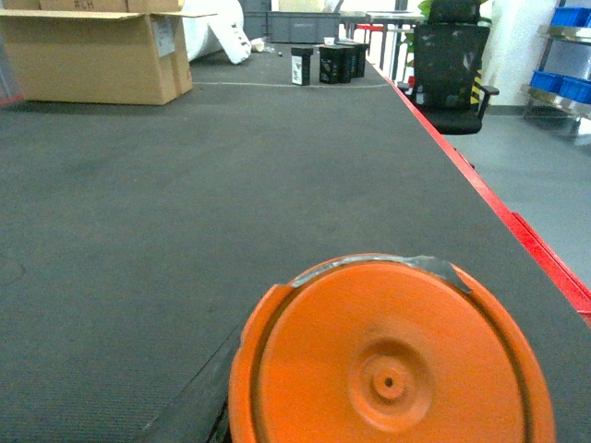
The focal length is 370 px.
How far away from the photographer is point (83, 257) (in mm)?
471

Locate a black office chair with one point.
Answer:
(448,65)

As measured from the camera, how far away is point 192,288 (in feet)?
1.387

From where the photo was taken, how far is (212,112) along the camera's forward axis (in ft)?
3.519

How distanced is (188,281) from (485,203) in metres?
0.493

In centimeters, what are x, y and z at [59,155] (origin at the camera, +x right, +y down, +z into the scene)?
(-51.4, -16.0, 77.8)

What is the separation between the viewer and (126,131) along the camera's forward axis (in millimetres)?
917

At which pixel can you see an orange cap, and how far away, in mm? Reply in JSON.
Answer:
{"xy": [388, 361], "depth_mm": 70}

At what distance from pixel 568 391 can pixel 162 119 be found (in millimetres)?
1024

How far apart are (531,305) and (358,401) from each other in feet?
1.394

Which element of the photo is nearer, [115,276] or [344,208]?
[115,276]

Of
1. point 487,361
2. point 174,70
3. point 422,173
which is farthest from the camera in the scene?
point 174,70

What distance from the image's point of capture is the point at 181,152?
800mm

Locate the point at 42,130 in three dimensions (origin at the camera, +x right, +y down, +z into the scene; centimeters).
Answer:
(-64.9, -25.1, 91.5)

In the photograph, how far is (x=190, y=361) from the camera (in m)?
0.341

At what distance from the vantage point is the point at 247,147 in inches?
32.97

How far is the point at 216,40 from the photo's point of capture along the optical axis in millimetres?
1937

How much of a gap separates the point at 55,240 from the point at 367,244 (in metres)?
0.426

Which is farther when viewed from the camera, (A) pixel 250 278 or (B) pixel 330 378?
(A) pixel 250 278
